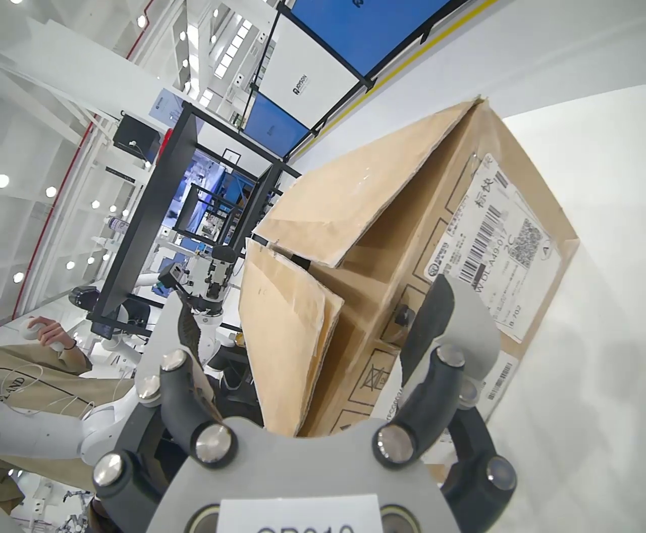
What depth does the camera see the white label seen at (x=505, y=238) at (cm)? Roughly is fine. 16
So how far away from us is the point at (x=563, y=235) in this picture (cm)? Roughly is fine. 19
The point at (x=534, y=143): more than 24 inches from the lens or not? No.
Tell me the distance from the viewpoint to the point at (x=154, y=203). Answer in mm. 823
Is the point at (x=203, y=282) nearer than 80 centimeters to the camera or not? Yes.
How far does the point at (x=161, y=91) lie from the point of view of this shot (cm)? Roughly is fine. 286
